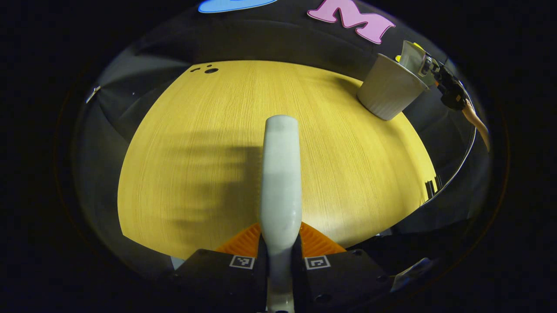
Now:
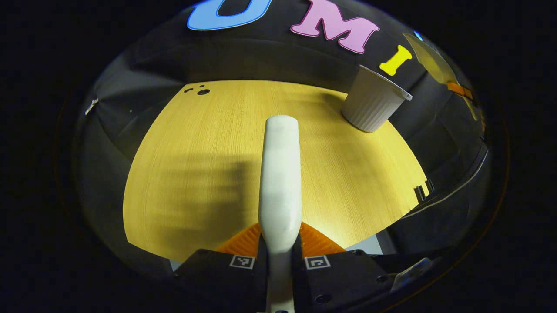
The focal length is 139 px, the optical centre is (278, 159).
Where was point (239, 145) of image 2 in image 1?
[251, 124]
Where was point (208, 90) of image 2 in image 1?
[216, 69]
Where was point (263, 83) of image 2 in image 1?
[274, 64]
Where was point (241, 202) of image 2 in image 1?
[253, 187]
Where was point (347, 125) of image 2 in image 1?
[363, 111]
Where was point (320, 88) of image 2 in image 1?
[335, 73]
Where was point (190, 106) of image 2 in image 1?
[196, 85]
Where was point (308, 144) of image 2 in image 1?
[326, 127]
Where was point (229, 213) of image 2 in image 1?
[238, 200]
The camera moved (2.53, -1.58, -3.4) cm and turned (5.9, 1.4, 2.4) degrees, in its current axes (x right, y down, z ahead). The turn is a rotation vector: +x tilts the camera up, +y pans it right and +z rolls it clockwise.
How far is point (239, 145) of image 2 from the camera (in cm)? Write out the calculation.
Same point in image 1: (251, 124)
Lens distortion: too large to triangulate
Depth by eye ≈ 31.8 cm
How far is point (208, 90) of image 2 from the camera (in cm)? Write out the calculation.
Same point in image 1: (216, 69)
Lens distortion: too large to triangulate
Depth by eye ≈ 46.7 cm
